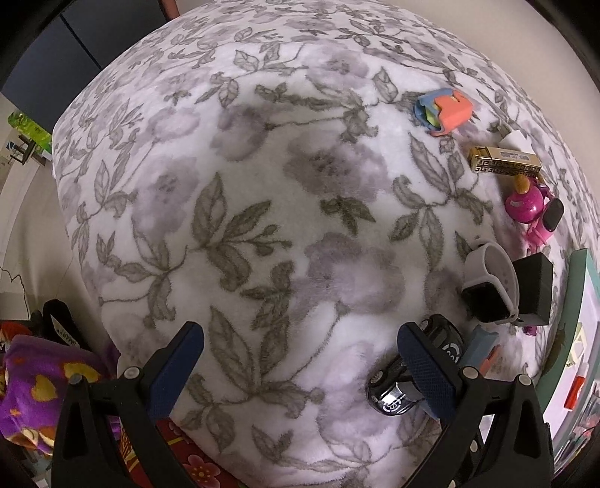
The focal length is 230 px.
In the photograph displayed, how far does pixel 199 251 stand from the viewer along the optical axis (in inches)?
5.64

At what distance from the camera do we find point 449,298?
13.3cm

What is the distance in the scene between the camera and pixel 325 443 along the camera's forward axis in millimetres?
119

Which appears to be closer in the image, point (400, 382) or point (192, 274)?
point (400, 382)

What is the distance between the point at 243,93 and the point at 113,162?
0.147m

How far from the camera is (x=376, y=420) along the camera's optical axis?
121 millimetres

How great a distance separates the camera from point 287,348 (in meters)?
0.131

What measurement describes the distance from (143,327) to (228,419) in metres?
0.088

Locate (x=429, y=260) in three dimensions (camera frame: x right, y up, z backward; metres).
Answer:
(0.087, -0.002, -0.138)

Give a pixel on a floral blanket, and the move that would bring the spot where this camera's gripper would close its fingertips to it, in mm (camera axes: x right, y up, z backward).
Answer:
[262, 225], offset (-23, 55, -14)

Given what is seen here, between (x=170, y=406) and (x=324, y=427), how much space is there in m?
0.103

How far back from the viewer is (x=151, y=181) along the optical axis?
15.4 centimetres

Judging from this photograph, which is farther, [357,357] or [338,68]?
[338,68]

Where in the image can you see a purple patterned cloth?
(33, 390)

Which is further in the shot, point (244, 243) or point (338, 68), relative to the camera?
point (338, 68)

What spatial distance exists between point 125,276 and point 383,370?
0.645 ft

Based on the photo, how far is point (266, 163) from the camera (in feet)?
0.498

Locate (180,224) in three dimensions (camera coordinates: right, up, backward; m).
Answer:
(-0.083, 0.024, -0.147)

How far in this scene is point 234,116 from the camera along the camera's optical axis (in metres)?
0.161
